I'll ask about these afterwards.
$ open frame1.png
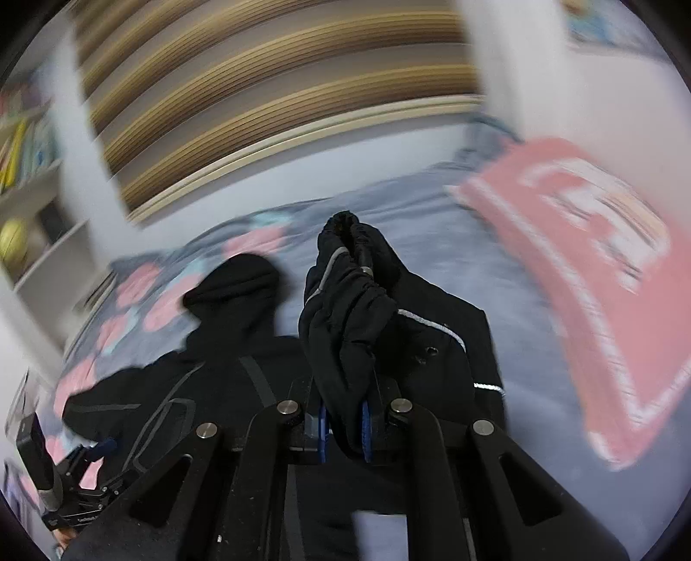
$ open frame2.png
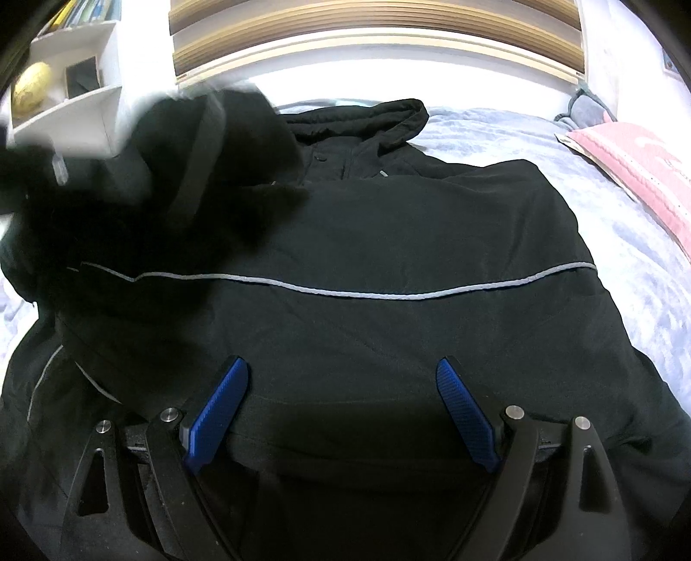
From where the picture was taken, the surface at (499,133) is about 455 millimeters away.
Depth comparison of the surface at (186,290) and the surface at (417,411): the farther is the surface at (186,290).
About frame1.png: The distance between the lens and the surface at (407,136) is 743 millimeters.
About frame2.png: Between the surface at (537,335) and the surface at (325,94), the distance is 832 millimeters.
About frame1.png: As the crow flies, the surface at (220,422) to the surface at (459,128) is 1017 millimeters.
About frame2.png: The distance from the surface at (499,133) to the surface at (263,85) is 700 millimeters.
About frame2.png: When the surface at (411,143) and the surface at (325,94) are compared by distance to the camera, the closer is the surface at (411,143).
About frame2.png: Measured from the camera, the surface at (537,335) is 106 millimeters away.
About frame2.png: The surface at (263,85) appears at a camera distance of 631 millimeters.
